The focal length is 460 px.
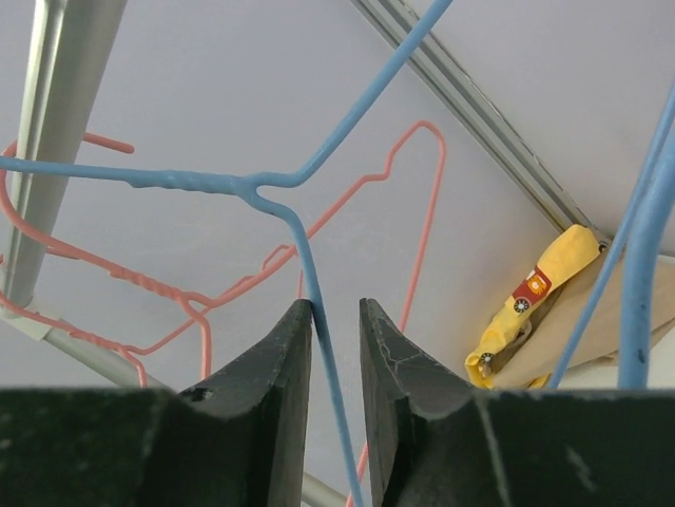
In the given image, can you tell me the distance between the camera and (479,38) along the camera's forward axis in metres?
0.49

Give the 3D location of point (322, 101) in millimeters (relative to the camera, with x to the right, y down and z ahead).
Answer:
(-18, -176, 532)

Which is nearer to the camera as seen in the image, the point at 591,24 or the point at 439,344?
the point at 591,24

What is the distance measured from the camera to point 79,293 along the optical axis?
0.49 meters

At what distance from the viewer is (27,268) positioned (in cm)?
27.0

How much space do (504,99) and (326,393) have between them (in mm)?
428

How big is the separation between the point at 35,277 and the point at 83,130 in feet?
0.56

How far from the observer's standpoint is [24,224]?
0.21m

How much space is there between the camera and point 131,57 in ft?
1.54

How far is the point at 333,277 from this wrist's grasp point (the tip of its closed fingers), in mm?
423

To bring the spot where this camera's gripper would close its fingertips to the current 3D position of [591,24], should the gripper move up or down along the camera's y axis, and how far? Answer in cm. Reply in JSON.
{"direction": "up", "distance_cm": 21.0}

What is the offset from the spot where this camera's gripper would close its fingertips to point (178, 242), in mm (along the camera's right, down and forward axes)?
(-177, -30, 361)

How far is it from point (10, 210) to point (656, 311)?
0.60 m

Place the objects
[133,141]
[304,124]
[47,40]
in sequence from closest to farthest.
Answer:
[47,40]
[133,141]
[304,124]

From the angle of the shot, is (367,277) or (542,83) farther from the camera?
(367,277)

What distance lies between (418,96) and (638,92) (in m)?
0.24

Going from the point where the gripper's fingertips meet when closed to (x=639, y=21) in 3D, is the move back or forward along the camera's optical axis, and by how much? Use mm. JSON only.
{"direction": "forward", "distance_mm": 201}

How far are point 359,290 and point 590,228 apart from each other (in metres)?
0.34

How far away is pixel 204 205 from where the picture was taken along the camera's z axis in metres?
0.51

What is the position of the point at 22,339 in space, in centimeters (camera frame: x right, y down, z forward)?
(-33.5, 9.2, 48.2)

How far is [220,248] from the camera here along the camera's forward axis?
0.53m

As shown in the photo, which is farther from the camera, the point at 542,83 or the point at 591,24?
the point at 542,83

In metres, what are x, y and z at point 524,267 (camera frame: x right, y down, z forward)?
(0.269, 0.021, 0.652)

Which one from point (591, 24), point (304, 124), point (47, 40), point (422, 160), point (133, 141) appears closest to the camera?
point (47, 40)

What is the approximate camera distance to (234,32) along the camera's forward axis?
492 mm

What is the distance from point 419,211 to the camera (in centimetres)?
59.2
